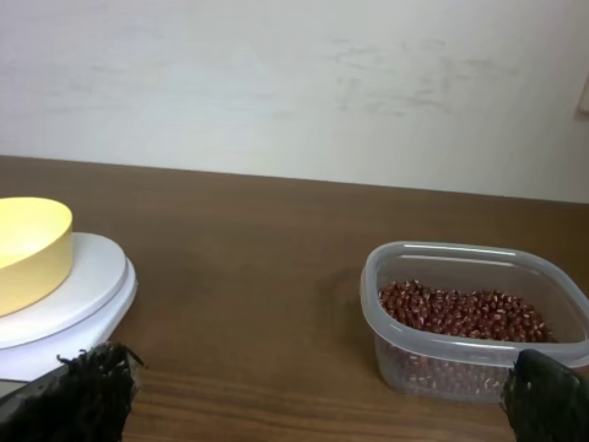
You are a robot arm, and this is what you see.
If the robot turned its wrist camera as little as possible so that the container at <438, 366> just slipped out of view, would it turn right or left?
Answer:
Left.
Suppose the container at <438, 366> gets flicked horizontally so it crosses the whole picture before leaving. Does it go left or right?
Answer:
Left.
